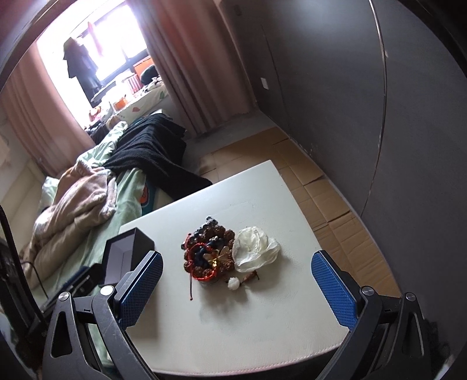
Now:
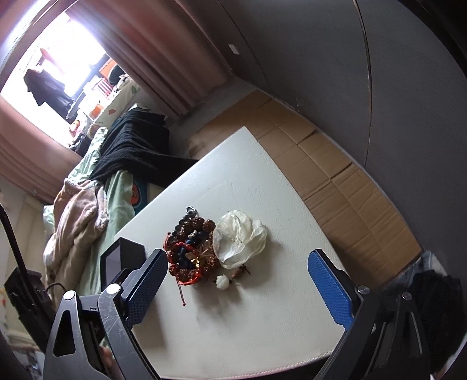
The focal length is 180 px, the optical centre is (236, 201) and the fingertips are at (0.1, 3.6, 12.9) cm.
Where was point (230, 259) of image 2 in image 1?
[245, 264]
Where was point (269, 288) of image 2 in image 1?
[275, 293]
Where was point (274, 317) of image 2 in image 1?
[277, 317]
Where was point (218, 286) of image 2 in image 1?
[229, 286]
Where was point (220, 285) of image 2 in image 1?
[232, 285]
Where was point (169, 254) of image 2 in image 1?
[187, 252]
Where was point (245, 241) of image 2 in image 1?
[261, 251]
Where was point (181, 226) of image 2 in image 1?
[203, 230]
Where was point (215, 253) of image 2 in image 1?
[233, 258]
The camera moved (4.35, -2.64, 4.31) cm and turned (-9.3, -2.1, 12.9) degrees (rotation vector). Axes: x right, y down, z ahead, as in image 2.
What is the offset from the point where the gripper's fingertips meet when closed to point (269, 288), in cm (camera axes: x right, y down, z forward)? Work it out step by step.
Same point in image 1: (275, 293)
Lens distortion: large, but it has little effect on this depth
Corrected for the turn = (275, 293) rotated by (9.3, 2.1, -12.9) degrees = (295, 249)
Shift in y = 249 - 288 = -39 px
Pixels from centre = 249 - 201 = 48 px
Depth = (focal length * move down - pixels from centre * move ahead) / shift = (180 * (-2.64) - 48 * 4.31) / (-39) = (-475.2 - 206.88) / (-39) = -682.08 / (-39) = 17.5 cm
Right of the camera ≈ 3.6 cm
Down from the camera ≈ 9.3 cm
From the fingertips = (right, down, depth) - fingertips = (3.6, 9.3, 17.5) - (0.1, 3.6, 12.9) = (3.5, 5.7, 4.6) cm
Between the fingers? no
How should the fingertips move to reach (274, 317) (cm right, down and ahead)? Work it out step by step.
Same point in image 1: (277, 317)
Lens distortion: large, but it has little effect on this depth
Corrected for the turn = (277, 317) rotated by (9.3, 2.1, -12.9) degrees = (301, 269)
Shift in y = 269 - 317 = -48 px
Pixels from centre = 269 - 201 = 68 px
Depth = (focal length * move down - pixels from centre * move ahead) / shift = (180 * (-2.64) - 68 * 4.31) / (-48) = (-475.2 - 293.08) / (-48) = -768.28 / (-48) = 16.0 cm
Right of the camera ≈ 4.1 cm
Down from the camera ≈ 12.4 cm
From the fingertips = (right, down, depth) - fingertips = (4.1, 12.4, 16.0) - (0.1, 3.6, 12.9) = (4.0, 8.8, 3.1) cm
Between the fingers? no
